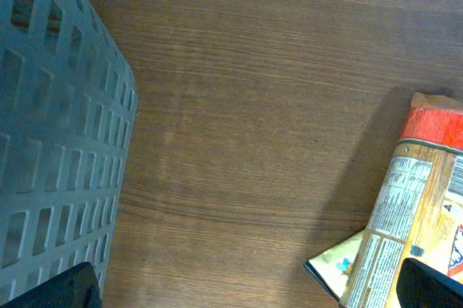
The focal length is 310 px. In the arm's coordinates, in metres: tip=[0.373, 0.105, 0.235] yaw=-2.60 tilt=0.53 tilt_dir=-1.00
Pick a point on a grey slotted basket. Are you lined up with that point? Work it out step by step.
Grey slotted basket: pixel (43, 101)
Where the gripper would land: (252, 216)
Gap right in the image ~ -0.122 m
Gap up in the image ~ 0.078 m
Image right, in the arm's axes = (cos(yaw), sin(yaw)) = (cos(-2.60), sin(-2.60)) = (-0.857, -0.516)
Image up, in the arm's axes = (-sin(yaw), cos(yaw)) = (0.516, -0.857)
Move = gap right * image right + gap up * image up = -0.122 * (-0.857, -0.516) + 0.078 * (0.516, -0.857) = (0.145, -0.004) m
New position = tip + move = (0.373, 0.105) + (0.145, -0.004) = (0.518, 0.101) m
Distance to move = sqrt(0.145**2 + (-0.004)**2) = 0.145 m
Lined up (within 0.02 m)? 0.145 >= 0.02, so no
